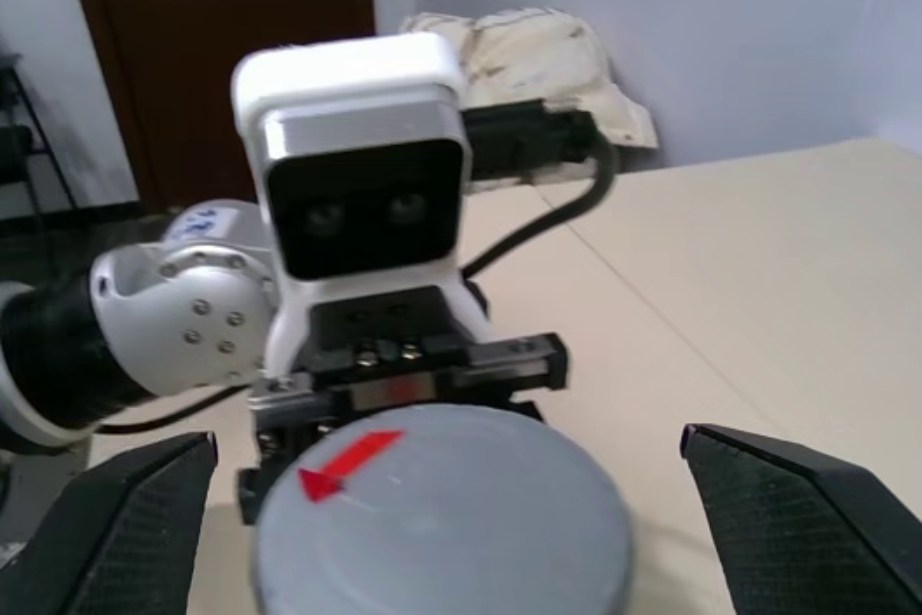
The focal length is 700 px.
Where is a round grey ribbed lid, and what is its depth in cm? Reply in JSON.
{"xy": [441, 600], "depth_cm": 8.3}
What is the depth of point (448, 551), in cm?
8.7
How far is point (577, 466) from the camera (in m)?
0.098
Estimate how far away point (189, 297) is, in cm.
24.7
